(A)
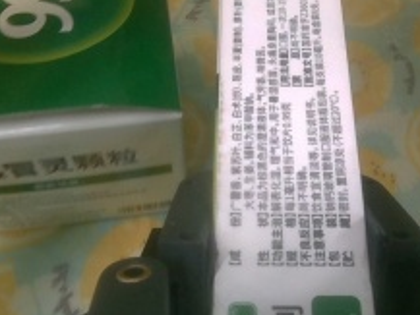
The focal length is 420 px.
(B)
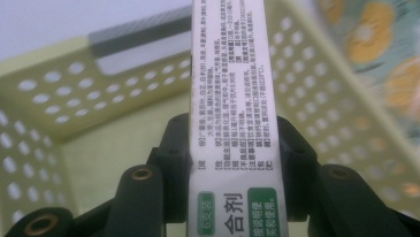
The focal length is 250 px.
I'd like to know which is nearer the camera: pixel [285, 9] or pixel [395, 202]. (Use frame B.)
pixel [395, 202]

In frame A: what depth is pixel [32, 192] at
13.6 centimetres

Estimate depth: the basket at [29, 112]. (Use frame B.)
16.3 centimetres

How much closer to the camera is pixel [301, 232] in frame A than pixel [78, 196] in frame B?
11.9 centimetres

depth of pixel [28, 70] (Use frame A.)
11.2 centimetres

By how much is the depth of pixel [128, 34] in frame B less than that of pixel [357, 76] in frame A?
5.7 centimetres

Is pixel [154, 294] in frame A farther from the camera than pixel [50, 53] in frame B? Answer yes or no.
no

